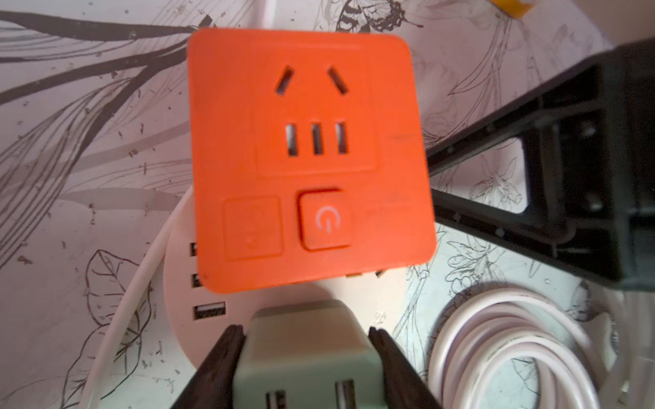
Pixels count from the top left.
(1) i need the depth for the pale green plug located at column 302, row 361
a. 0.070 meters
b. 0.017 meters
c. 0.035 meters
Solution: a.
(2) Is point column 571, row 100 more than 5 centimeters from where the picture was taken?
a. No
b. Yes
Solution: b.
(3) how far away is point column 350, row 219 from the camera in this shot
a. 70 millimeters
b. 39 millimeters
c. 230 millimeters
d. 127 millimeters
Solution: a.
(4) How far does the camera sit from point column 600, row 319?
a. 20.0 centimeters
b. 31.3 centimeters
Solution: a.
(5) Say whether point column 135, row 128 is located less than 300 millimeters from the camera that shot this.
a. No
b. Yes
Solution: b.
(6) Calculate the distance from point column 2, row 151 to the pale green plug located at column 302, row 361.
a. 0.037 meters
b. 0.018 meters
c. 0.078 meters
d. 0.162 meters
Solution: d.
